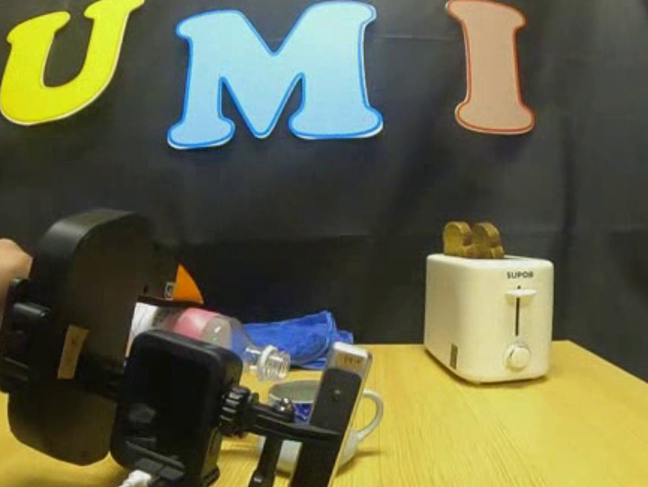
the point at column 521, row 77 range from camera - 77.3 cm
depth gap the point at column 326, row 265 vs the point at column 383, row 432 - 36.2 cm
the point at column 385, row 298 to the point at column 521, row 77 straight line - 51.6 cm
